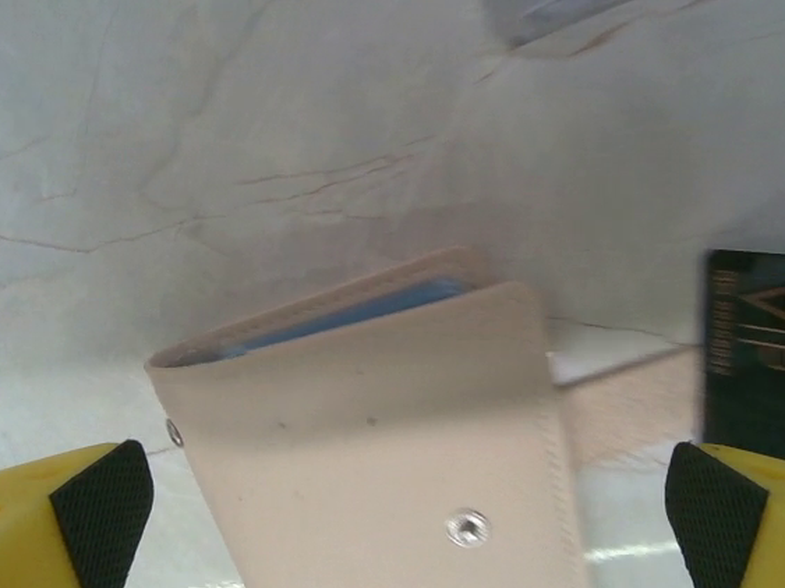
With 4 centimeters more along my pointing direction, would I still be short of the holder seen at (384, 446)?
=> no
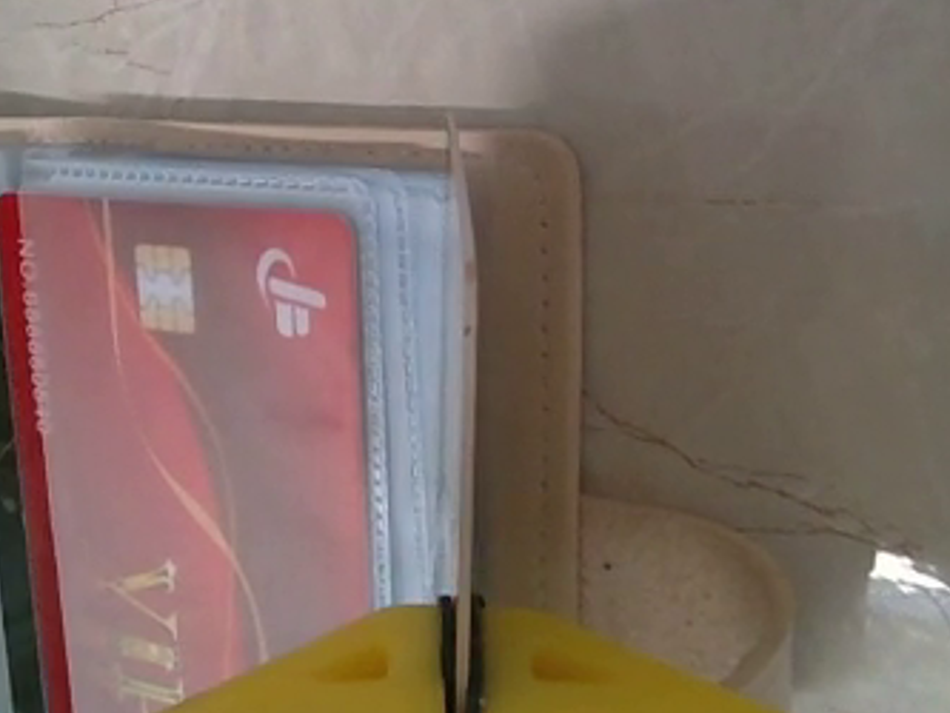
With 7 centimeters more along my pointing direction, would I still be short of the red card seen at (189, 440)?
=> no
